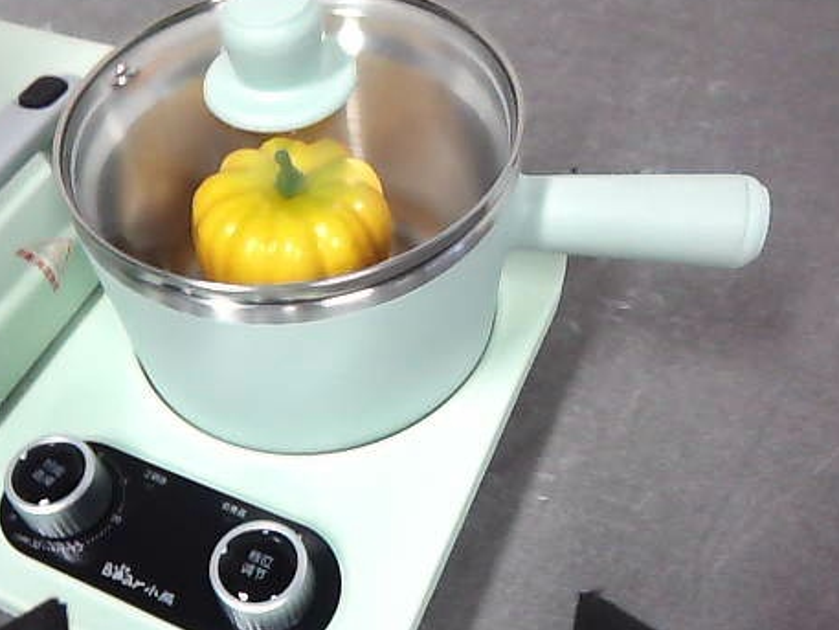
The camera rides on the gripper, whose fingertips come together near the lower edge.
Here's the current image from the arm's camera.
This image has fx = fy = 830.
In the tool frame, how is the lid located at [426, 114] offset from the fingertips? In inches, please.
1.6 inches to the right, 2.7 inches up, 8.6 inches forward
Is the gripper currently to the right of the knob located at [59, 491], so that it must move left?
yes
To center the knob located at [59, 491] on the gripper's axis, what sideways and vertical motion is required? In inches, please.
3.6 inches to the left, 2.2 inches down
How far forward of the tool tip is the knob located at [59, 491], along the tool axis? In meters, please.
0.159 meters
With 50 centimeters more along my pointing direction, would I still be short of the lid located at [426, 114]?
no
